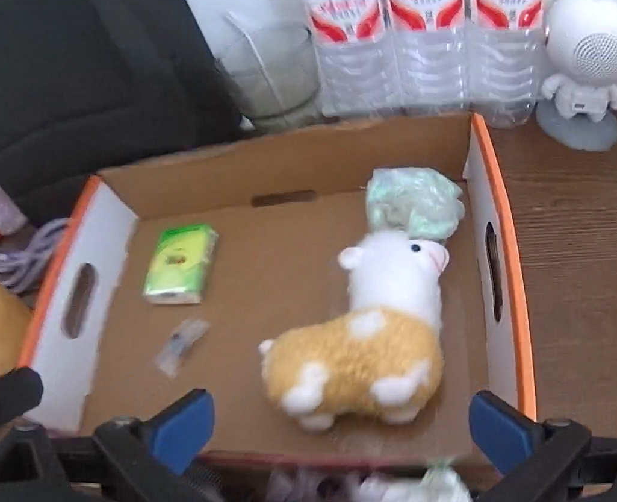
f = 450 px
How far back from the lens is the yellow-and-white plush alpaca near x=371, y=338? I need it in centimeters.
23.2

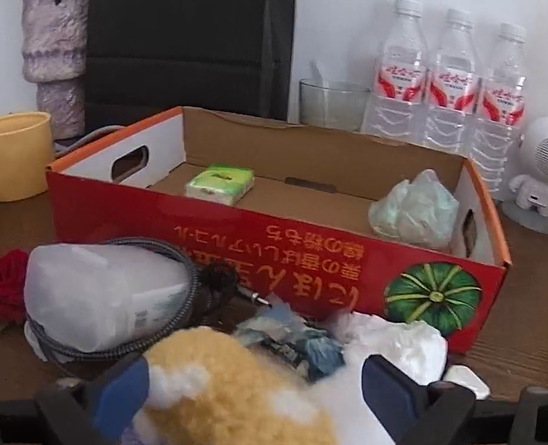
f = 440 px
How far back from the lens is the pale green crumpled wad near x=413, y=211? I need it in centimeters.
35.6

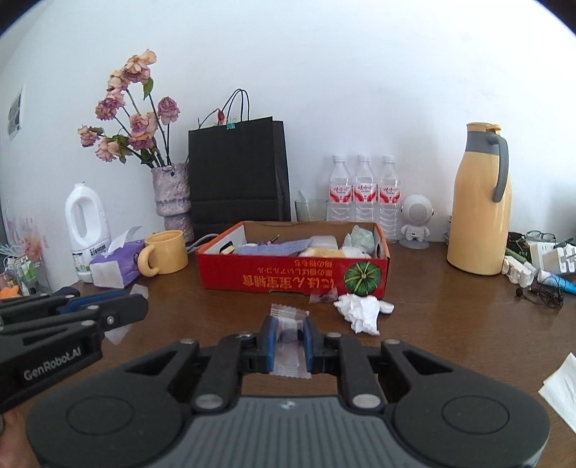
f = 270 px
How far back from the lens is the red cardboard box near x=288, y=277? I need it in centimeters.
44.1

